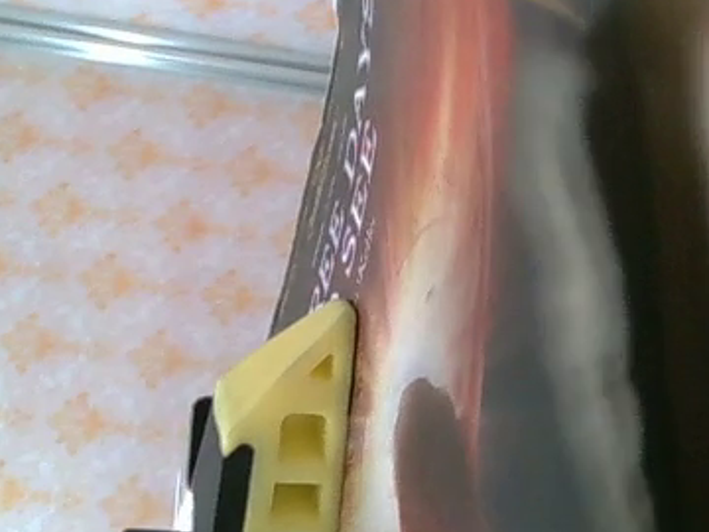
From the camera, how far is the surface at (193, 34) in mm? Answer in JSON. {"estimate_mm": 845}
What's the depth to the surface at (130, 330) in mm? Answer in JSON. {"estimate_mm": 770}
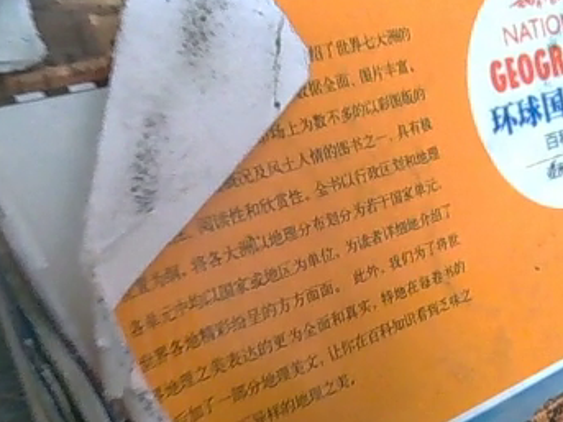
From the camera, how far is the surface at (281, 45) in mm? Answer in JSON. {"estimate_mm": 106}
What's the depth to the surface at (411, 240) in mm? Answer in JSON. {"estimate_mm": 118}
